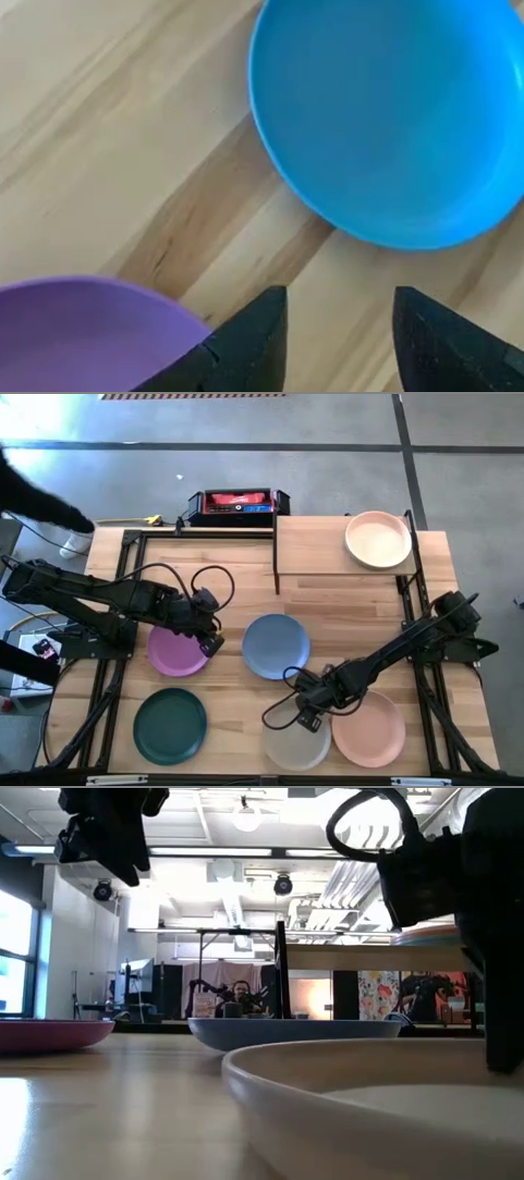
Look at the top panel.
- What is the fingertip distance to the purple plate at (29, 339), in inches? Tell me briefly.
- 7.9 inches.
